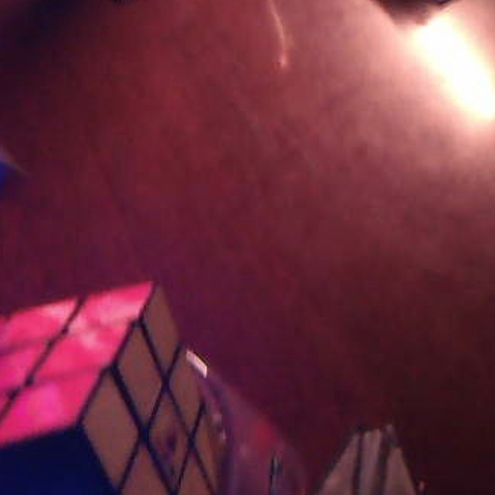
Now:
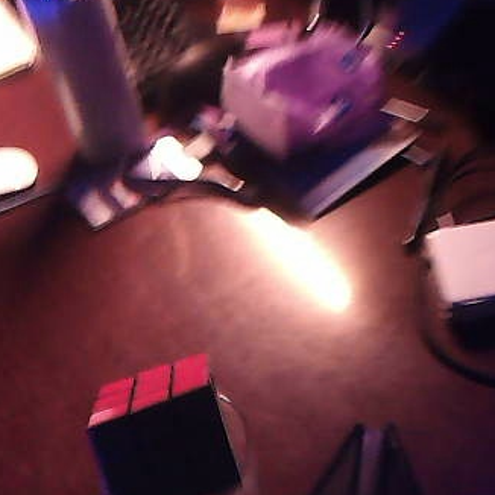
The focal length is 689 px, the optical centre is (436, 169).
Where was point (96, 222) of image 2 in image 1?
out of view
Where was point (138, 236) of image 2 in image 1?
[179, 11]
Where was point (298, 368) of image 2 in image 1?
[391, 258]
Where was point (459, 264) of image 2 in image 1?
out of view
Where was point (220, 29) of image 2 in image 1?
out of view
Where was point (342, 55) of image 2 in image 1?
out of view
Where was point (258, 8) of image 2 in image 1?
out of view
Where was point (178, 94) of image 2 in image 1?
out of view
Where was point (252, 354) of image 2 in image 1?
[322, 225]
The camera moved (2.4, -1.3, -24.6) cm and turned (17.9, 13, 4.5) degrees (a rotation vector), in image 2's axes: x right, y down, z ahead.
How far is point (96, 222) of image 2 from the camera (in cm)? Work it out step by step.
Match in image 1: out of view, so can't triangulate
Depth ≈ 61.0 cm
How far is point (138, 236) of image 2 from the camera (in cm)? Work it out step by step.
Match in image 1: (179, 11)
Lens distortion: small
Without the rotation = (179, 11) rotated by (-17.9, -13, -4.5) degrees = (-17, 253)
Shift in x = -17 - 138 = -155 px
Pixels from centre = -17 - 436 = -453 px
Depth = (focal length × move right - pixels from centre × move ahead) / shift = (689 × 2.4 - (-453) × (-24.6)) / (-155) = (1653.6 - 11143.8) / (-155) = -9490.2 / (-155) = 61.2 cm
